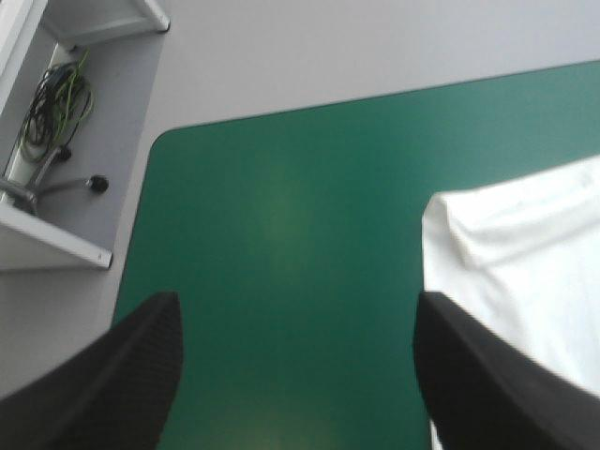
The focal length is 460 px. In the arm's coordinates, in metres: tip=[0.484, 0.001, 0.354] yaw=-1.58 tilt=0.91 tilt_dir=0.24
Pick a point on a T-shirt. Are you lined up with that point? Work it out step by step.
T-shirt: pixel (525, 272)
Going straight down, the gripper lands at: (416, 415)
Offset right in the image ≈ 0.101 m
Offset up in the image ≈ 0.098 m
Image right, in the arm's axes = (cos(yaw), sin(yaw)) = (cos(-1.58), sin(-1.58)) = (-0.009, -1.000)
Image up, in the arm's axes = (-sin(yaw), cos(yaw)) = (1.000, -0.009)
Move = offset right · image right + offset up · image up = 0.101 · (-0.009, -1.000) + 0.098 · (1.000, -0.009) = (0.097, -0.102) m
New position = tip + move = (0.484, 0.001) + (0.097, -0.102) = (0.581, -0.101) m
Distance to move = √(0.097² + (-0.102)²) = 0.141 m
Lined up (within 0.02 m)? 0.141 ≥ 0.02, so no
